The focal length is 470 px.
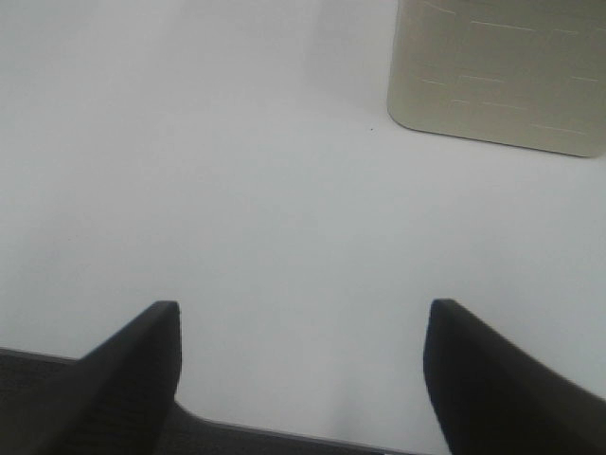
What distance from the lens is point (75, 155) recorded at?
41.2cm

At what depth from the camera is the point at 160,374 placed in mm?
103

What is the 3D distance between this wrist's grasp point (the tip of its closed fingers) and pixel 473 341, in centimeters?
4.3

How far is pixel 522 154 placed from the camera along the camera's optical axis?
1.461 feet

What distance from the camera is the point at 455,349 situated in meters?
0.10

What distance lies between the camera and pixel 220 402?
11.92 inches

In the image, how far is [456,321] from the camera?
0.10m

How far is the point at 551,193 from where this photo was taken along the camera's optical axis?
0.42m

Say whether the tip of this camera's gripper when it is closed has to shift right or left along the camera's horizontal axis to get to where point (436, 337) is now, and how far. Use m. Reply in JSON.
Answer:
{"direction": "right", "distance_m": 0.031}

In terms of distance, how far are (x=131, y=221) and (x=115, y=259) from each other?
0.114 feet

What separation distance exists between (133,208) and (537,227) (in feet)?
1.09

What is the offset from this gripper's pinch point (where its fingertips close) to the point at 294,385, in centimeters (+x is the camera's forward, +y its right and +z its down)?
(19.1, -0.6, 8.3)

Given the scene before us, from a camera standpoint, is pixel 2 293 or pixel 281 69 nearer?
pixel 2 293

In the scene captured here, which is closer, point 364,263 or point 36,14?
point 364,263

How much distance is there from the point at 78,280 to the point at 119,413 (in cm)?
29.3

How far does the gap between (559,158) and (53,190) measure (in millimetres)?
446

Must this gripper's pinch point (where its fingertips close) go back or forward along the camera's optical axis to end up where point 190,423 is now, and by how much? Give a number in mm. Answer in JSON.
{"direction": "forward", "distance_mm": 174}

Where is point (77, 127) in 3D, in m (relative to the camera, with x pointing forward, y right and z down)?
(0.431, -0.204, -0.075)

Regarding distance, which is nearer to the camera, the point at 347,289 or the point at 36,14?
the point at 347,289

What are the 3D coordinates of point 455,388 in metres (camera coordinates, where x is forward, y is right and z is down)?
(0.102, 0.033, 0.038)

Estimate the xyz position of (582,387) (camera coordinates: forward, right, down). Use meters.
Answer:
(0.322, 0.188, 0.119)

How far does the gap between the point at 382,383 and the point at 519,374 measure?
0.815 ft

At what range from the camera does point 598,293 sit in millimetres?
365

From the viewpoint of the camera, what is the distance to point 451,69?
15.15 inches
